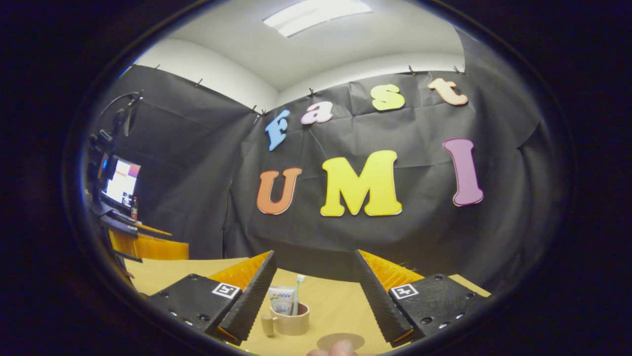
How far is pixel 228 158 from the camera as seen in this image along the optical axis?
115.2 centimetres

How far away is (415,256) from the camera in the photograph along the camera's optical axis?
441 millimetres

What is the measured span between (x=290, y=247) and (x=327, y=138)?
0.682 m

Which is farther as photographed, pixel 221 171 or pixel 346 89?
pixel 221 171

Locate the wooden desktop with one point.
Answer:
(335, 301)

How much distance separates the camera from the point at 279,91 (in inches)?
81.00

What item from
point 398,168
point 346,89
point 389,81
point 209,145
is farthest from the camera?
point 209,145

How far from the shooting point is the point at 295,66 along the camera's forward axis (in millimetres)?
1578

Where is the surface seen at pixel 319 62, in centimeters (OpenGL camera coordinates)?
(3.0, 176.2, -149.5)

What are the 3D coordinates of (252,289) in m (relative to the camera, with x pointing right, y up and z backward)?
(-0.042, -0.080, -0.075)

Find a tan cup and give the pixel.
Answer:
(292, 322)

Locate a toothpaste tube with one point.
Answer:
(281, 298)

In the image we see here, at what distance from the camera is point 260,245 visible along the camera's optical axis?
2.722 ft

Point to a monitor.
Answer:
(121,180)

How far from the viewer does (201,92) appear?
906 mm

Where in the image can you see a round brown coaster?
[329, 341]

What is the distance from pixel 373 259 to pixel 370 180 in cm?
54.8

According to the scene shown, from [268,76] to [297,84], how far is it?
0.455m

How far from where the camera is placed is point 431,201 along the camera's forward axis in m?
0.463

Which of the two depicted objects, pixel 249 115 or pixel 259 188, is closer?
pixel 259 188

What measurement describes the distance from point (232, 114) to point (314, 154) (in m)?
0.998

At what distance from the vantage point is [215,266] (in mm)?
573
